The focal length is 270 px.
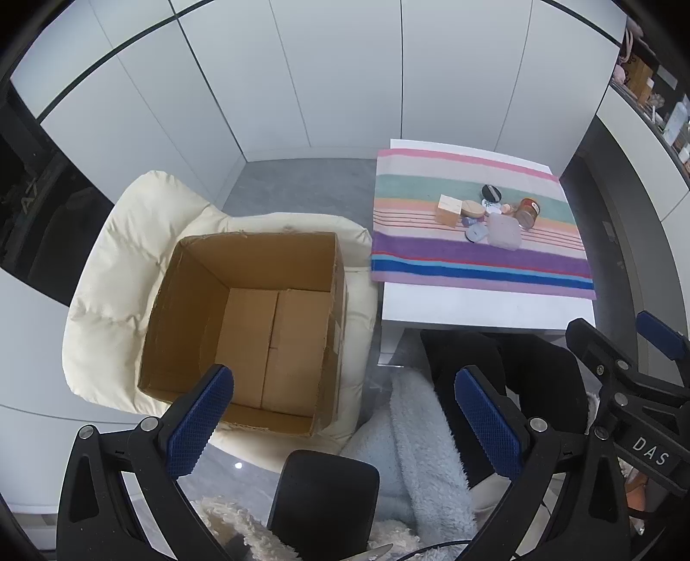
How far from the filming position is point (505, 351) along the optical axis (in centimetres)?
50.7

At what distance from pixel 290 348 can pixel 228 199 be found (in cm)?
109.9

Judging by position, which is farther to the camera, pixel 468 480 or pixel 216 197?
pixel 216 197

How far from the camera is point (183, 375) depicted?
0.43 metres

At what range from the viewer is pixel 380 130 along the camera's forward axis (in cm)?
106.7

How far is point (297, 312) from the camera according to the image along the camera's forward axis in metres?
0.56

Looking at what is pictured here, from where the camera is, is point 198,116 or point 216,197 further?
point 216,197

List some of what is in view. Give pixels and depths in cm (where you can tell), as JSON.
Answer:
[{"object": "empty open cardboard box", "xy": [246, 328], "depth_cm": 55.7}, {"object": "cream cushioned chair", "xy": [108, 268]}]

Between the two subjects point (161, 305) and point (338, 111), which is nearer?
point (161, 305)

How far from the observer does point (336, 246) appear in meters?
0.36

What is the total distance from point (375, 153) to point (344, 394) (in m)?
1.16

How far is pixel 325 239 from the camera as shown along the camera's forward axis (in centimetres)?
38.0

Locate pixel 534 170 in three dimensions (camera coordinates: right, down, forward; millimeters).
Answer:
(588, -375, 596)

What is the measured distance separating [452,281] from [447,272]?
0.87 inches

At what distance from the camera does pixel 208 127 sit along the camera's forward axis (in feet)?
3.20

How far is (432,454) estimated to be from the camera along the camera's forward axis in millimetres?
281

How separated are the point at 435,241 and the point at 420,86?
773 mm

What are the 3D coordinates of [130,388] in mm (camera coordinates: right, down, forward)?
(-414, 185, 368)
